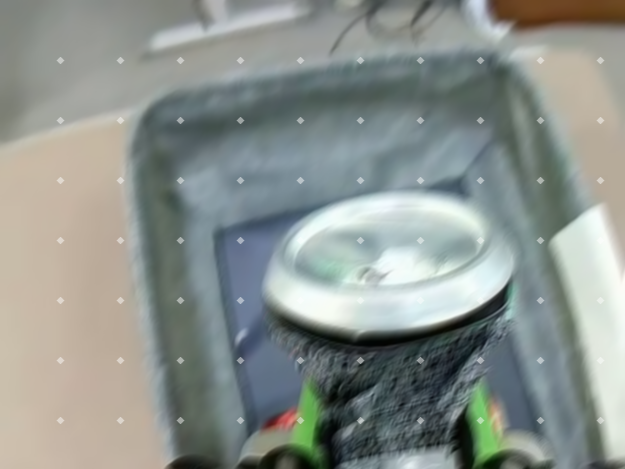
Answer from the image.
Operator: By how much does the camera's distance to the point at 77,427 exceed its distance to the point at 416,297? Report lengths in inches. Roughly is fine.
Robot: The depth of the point at 77,427 exceeds that of the point at 416,297 by 9 inches.
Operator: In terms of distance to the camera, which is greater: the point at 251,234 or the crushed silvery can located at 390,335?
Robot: Out of the point at 251,234 and the crushed silvery can located at 390,335, the one further from the camera is the point at 251,234.
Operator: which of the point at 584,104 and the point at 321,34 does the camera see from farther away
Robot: Comparing the point at 584,104 with the point at 321,34, the object at greater depth is the point at 321,34.
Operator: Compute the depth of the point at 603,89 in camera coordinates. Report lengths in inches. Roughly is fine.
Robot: The point at 603,89 is at a depth of 15 inches.
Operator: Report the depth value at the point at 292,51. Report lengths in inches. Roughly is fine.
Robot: The image puts the point at 292,51 at a depth of 59 inches.
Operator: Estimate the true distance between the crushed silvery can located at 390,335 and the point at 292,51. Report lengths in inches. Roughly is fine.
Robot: The point at 292,51 lies at a distance from the crushed silvery can located at 390,335 of about 58 inches.
